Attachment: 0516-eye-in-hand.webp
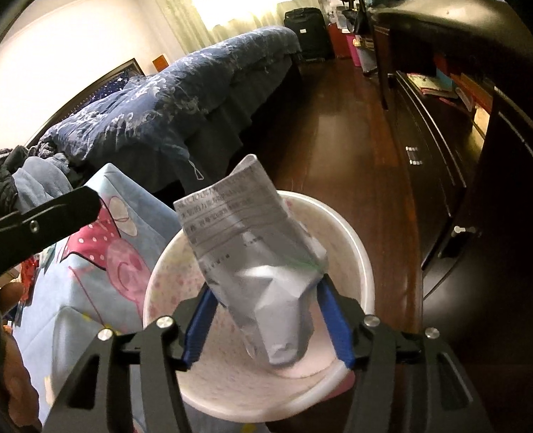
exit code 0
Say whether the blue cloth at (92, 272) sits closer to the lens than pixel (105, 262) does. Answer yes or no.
yes

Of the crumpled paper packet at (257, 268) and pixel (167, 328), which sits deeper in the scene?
the crumpled paper packet at (257, 268)

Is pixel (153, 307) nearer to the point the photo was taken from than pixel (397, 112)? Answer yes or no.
yes

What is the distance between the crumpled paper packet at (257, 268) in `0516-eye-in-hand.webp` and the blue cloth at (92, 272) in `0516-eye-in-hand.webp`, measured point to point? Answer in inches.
7.6 inches

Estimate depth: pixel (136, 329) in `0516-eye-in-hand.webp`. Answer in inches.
7.4 inches

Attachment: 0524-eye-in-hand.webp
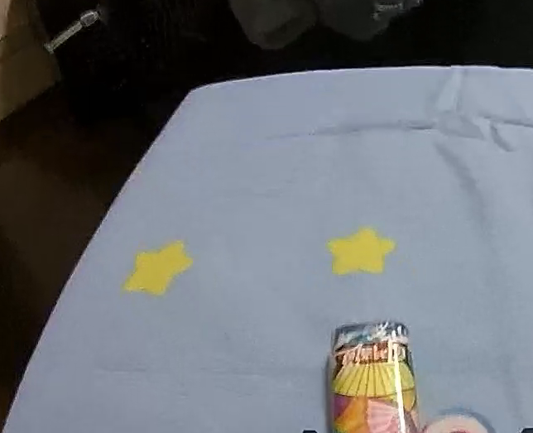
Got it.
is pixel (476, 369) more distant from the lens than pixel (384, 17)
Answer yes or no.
no

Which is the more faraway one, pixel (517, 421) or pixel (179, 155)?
pixel (179, 155)

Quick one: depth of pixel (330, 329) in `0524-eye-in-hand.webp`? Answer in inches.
6.0 inches

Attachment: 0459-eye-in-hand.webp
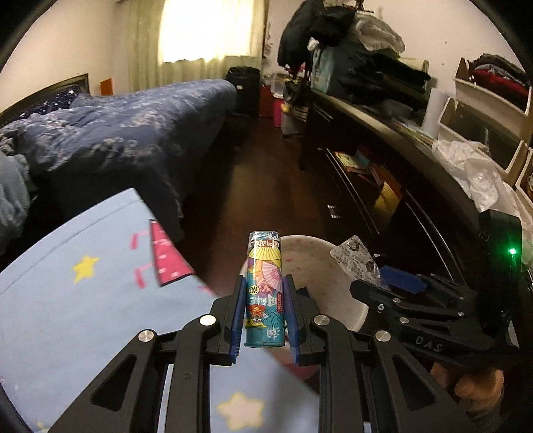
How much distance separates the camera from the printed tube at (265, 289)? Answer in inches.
4.3 inches

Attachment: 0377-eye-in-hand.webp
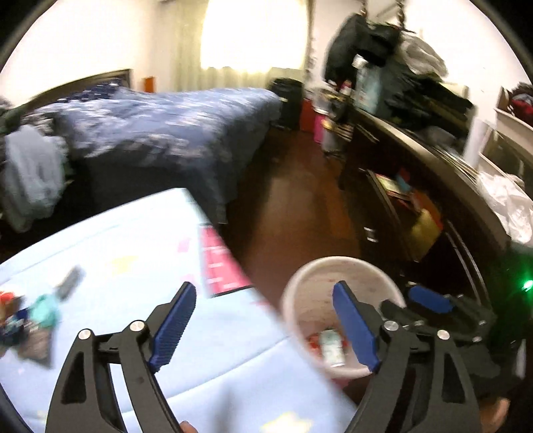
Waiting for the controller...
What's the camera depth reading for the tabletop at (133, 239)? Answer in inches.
9.9 inches

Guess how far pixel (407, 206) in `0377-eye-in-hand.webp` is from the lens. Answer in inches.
26.2 inches

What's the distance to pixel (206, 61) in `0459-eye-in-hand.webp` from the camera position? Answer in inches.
81.2 inches

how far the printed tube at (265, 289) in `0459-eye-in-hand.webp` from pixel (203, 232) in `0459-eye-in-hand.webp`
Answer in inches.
33.9 inches

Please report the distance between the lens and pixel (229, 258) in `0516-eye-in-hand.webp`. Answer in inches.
3.9 inches

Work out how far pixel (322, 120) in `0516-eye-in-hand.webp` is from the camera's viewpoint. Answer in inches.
43.3 inches

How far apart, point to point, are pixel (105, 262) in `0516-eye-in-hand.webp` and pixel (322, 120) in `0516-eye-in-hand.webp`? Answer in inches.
46.7 inches

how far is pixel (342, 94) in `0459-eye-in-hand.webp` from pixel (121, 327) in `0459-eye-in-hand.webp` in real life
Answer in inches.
42.2 inches

